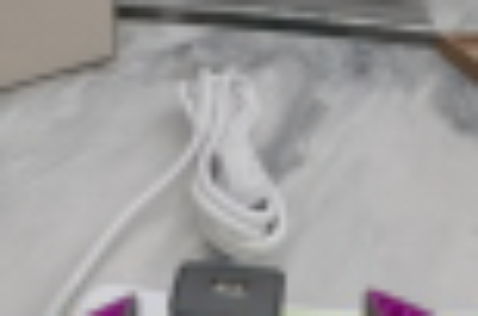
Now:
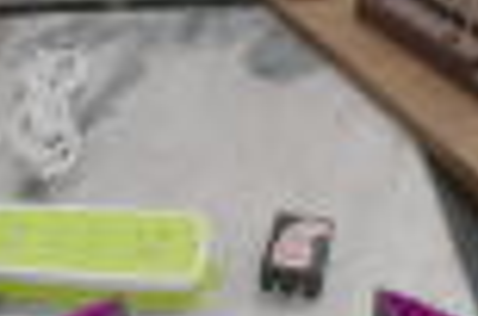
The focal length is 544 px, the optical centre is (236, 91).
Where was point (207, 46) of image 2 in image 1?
[388, 87]
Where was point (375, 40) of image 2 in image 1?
out of view
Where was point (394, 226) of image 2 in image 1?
out of view
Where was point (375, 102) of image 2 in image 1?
out of view
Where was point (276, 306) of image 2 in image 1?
out of view
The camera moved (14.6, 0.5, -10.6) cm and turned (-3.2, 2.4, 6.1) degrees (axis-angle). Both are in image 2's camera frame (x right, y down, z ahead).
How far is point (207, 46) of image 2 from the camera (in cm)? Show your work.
In image 1: (388, 87)
Lens distortion: small
Corrected for the turn = (388, 87) rotated by (3.2, -2.4, -6.1) degrees = (361, 42)
Shift in x = 361 - 207 = 154 px
Pixels from centre = 361 - 236 = 125 px
Depth = (focal length · move right - pixels from centre · move ahead) / shift = (544 · 14.6 - 125 · (-10.6)) / 154 = (7942.4 - (-1325)) / 154 = 9267.4 / 154 = 60.2 cm
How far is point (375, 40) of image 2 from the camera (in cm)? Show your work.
In image 1: out of view, so can't triangulate
Estimated depth ≈ 58.5 cm
